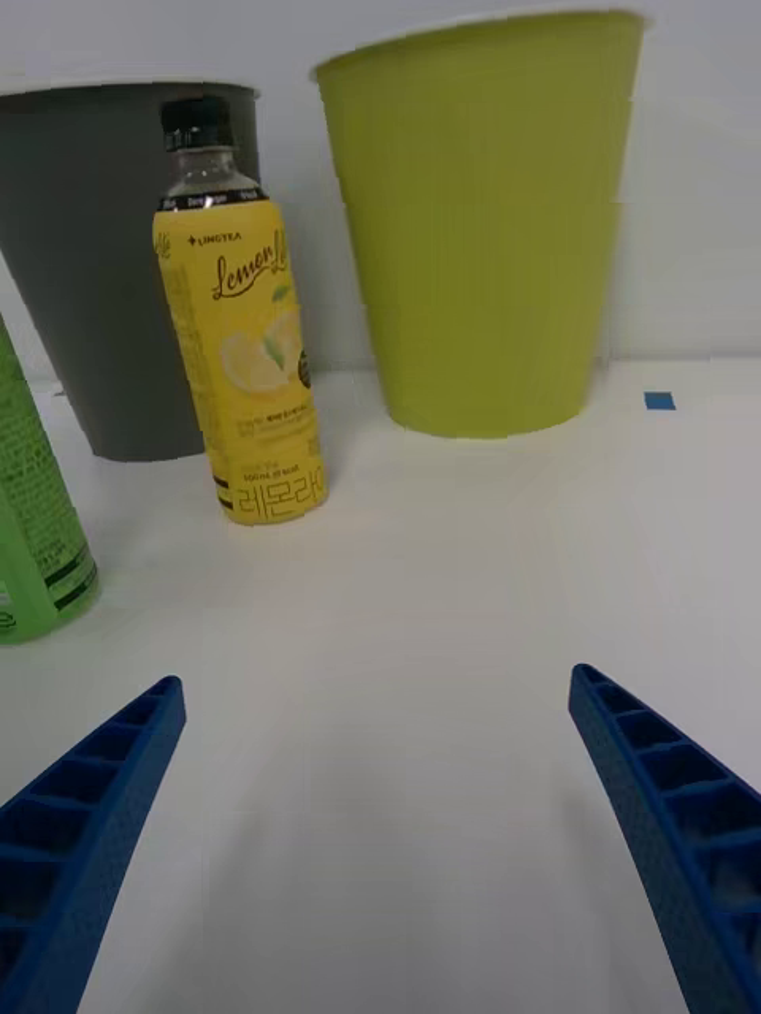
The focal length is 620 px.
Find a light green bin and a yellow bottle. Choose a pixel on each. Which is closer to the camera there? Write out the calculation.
Light green bin: at (482, 209), depth ≈ 34.8 cm
Yellow bottle: at (222, 259), depth ≈ 27.9 cm
Depths: 27.9 < 34.8
Answer: yellow bottle
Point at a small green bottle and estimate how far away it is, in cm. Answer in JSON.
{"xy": [46, 564], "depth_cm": 27.0}
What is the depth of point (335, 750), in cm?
20.8
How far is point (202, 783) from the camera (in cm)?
20.1
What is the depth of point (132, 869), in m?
0.178
